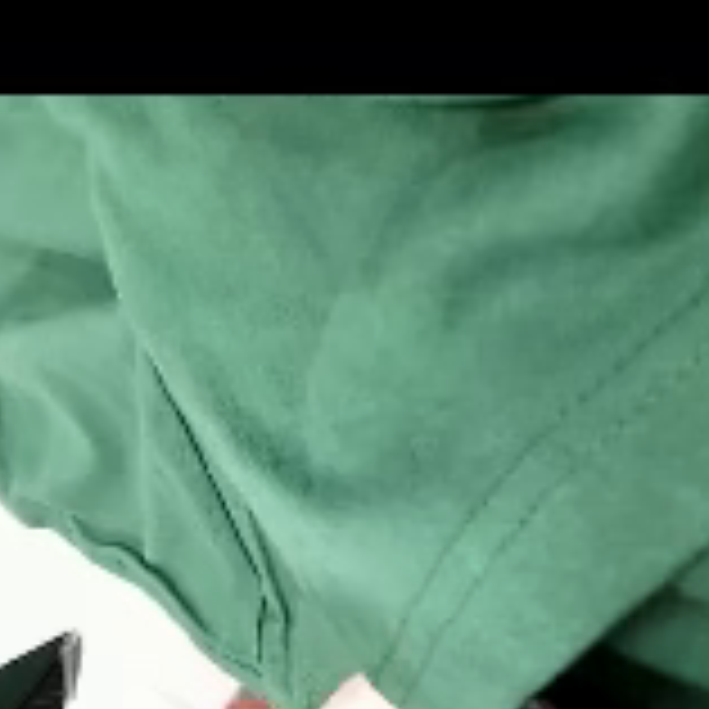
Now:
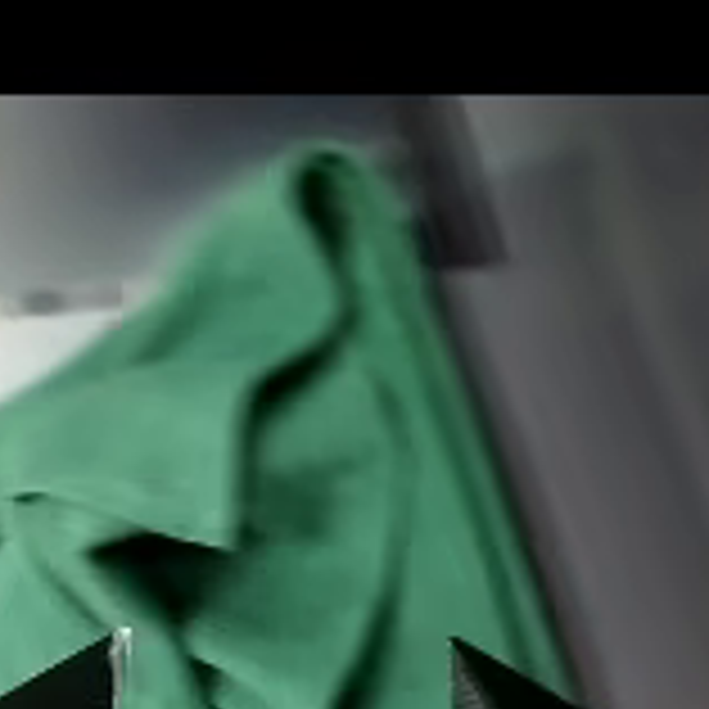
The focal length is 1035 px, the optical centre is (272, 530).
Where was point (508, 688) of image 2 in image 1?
on the gripper
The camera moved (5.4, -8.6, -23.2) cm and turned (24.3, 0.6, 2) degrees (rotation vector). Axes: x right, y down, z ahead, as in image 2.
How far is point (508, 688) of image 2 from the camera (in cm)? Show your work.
Match in image 1: it moves with the camera, so can't triangulate
Depth by eye ≈ 17.1 cm
